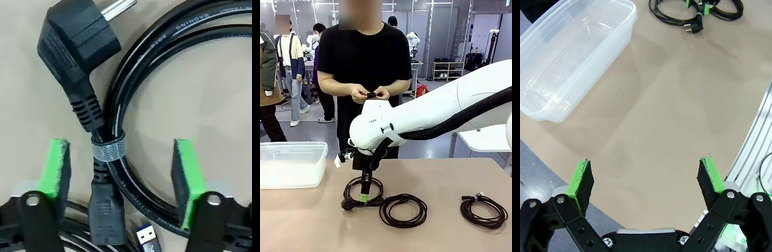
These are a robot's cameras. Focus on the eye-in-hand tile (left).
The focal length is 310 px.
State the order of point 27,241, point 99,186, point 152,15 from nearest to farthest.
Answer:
point 27,241
point 152,15
point 99,186

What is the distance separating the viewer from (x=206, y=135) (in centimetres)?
17.6

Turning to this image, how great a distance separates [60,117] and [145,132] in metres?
0.051

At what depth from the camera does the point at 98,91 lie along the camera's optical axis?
0.567ft

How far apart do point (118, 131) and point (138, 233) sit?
3.23 inches

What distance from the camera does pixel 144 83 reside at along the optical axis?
0.553 ft

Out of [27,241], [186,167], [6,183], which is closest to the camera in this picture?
[27,241]

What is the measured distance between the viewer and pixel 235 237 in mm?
102

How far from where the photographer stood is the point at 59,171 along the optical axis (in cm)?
12.1

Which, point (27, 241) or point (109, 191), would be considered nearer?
point (27, 241)

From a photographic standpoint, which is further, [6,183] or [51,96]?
[6,183]

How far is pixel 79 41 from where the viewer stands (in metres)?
0.129

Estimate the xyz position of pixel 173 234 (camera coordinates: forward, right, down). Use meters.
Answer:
(0.207, 0.034, 0.076)

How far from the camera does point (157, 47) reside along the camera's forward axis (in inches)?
5.81

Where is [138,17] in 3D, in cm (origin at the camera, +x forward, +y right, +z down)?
(15.5, 0.7, -5.6)

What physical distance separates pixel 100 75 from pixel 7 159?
0.298ft

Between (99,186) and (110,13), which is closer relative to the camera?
(110,13)

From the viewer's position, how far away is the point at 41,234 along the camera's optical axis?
3.45 inches

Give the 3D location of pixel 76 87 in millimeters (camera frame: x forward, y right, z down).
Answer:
(141, -23, -18)

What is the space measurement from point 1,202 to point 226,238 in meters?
0.174

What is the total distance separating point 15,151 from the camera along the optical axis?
198 mm

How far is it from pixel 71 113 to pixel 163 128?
5.5 cm

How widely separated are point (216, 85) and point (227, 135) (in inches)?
1.22
